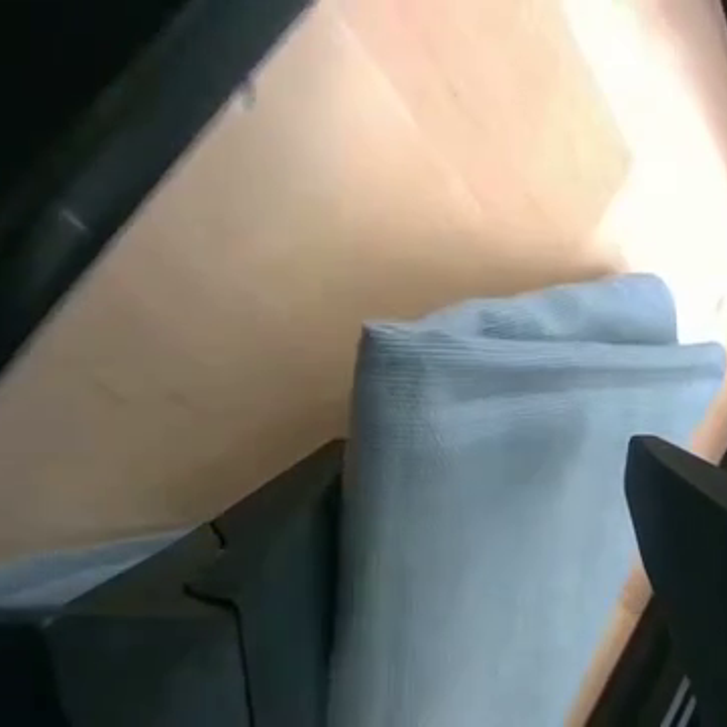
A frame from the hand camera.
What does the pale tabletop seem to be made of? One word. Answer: Wood
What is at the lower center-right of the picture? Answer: A folded light blue cloth
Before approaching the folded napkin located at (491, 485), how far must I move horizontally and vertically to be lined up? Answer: 0.1 inches left, then 0.1 inches down.
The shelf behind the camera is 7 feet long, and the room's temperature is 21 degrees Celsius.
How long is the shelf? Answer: The shelf is 7 feet long.
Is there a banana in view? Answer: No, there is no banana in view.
